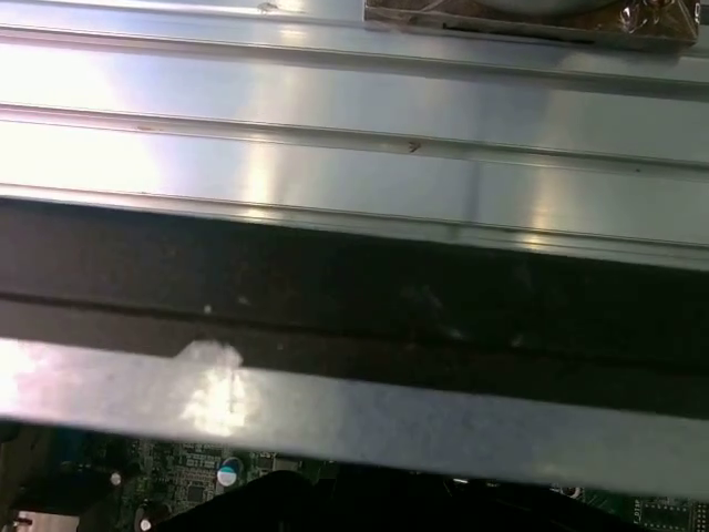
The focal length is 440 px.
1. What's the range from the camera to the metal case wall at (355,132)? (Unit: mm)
213mm
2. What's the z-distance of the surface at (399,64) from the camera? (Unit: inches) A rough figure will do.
8in
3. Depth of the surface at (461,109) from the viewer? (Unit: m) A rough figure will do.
0.21m
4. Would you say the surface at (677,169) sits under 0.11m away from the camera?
no
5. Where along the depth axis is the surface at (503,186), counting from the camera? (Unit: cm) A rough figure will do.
21cm
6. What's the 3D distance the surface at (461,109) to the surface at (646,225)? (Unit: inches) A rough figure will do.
4in
